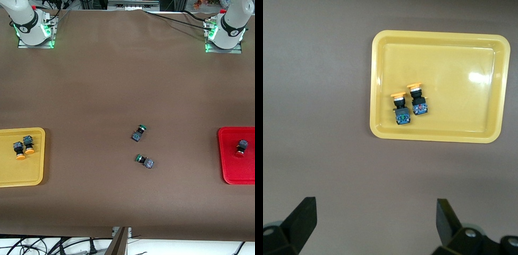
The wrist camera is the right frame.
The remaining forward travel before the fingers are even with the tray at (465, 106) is 0.384 meters.
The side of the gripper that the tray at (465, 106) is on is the right.
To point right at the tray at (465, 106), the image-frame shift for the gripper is up.
